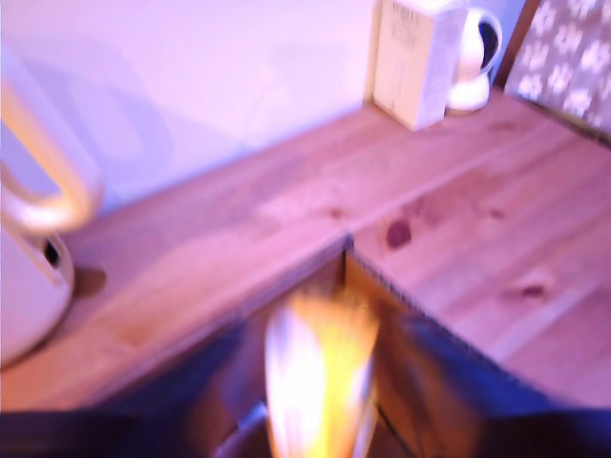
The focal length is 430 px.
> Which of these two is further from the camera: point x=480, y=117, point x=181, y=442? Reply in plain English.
Point x=480, y=117, by depth.
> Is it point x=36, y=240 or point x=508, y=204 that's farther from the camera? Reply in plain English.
Probably point x=508, y=204.
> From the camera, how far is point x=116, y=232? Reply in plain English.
I'd say 47.4 centimeters.
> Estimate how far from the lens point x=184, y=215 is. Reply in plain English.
I'd say 48.6 centimeters.
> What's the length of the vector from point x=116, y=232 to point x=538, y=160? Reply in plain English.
My estimate is 49.9 centimeters.
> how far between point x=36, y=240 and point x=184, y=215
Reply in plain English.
Around 16.3 centimeters.
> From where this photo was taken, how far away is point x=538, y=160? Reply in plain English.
I'd estimate 52.4 centimeters.
